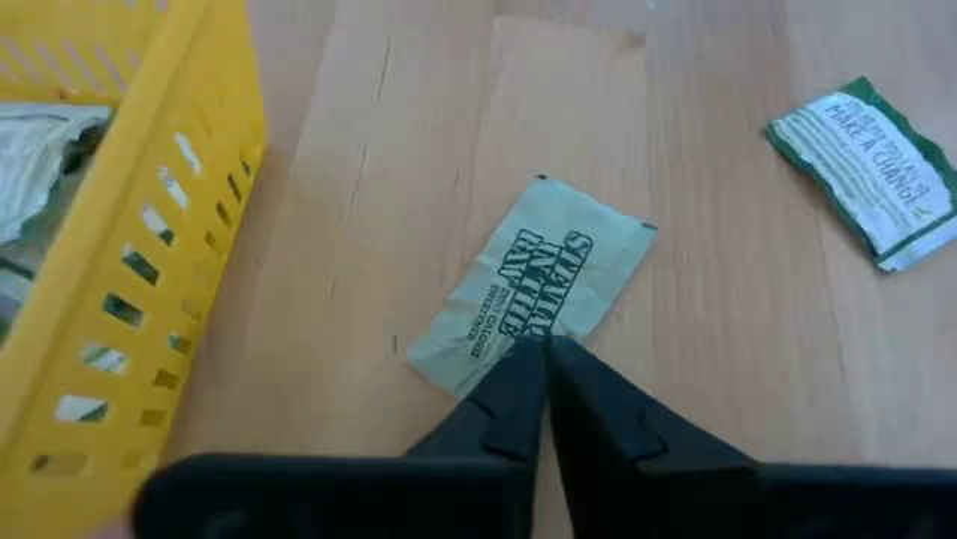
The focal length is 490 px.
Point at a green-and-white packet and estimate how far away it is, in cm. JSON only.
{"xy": [562, 253], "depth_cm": 12.2}
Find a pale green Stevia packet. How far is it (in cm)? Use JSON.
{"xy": [885, 174], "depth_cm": 13.2}
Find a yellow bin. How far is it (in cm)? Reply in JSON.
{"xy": [147, 57], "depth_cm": 8.0}
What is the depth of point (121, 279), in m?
0.08
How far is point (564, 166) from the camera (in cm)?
13.2
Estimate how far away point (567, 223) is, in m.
0.12
